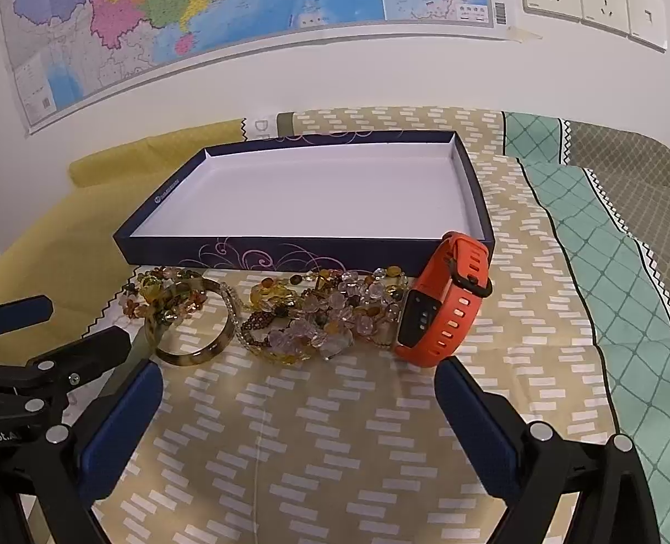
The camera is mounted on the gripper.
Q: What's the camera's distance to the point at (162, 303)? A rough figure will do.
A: around 22 cm
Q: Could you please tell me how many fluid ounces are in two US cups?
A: 16 fluid ounces
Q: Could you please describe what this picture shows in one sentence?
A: Two robotic grippers are positioned over a patterned cloth holding a shallow, dark-rimmed white box, some beaded jewelry, a metallic bangle and an orange-strapped watch, with a map on the wall behind.
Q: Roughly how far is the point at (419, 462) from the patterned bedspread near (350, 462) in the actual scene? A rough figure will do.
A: around 3 cm
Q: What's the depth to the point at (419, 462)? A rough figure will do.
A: around 13 cm
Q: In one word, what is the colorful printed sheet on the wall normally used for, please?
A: Navigation
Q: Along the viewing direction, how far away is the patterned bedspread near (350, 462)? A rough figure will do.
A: around 13 cm
